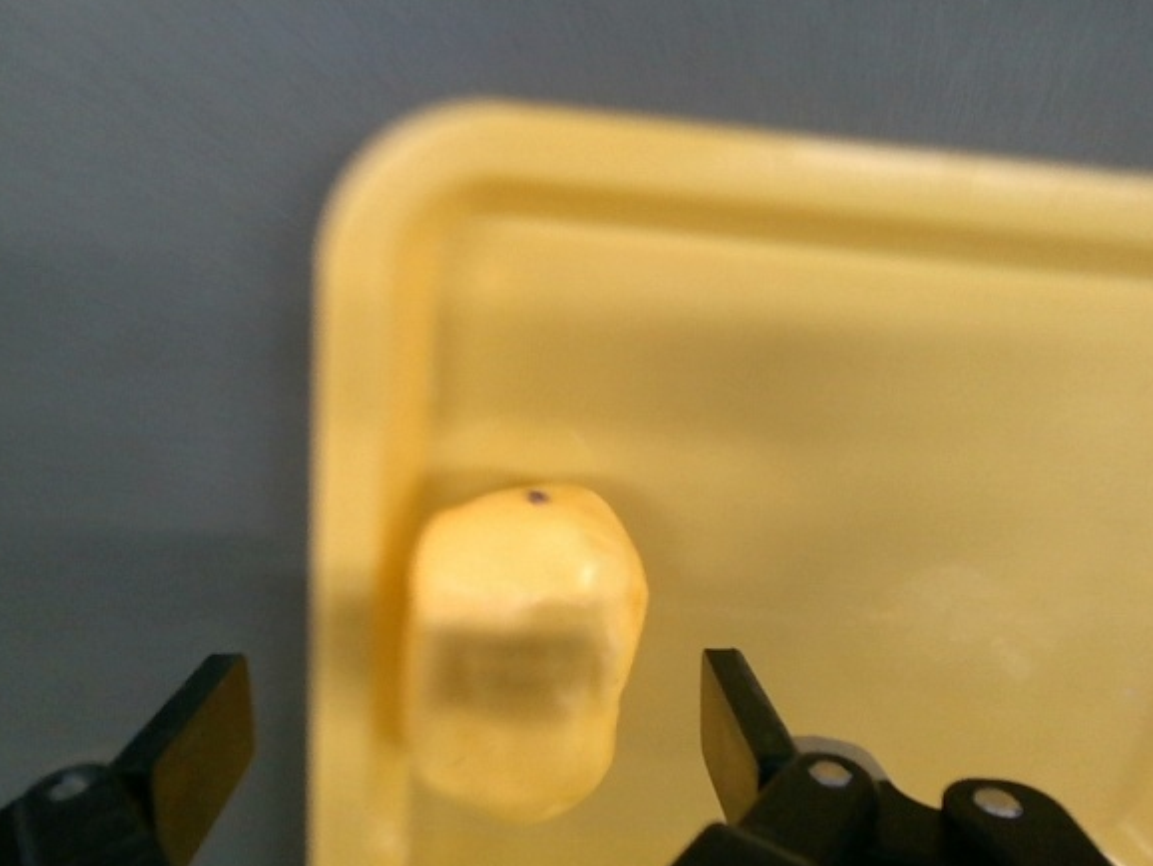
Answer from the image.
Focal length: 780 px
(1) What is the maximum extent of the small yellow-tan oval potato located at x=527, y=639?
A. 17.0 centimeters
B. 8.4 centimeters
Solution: B
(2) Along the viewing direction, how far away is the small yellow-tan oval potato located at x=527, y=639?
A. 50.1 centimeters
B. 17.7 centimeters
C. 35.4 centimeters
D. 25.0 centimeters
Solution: B
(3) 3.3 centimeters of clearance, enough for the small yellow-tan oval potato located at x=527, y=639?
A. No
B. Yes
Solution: A
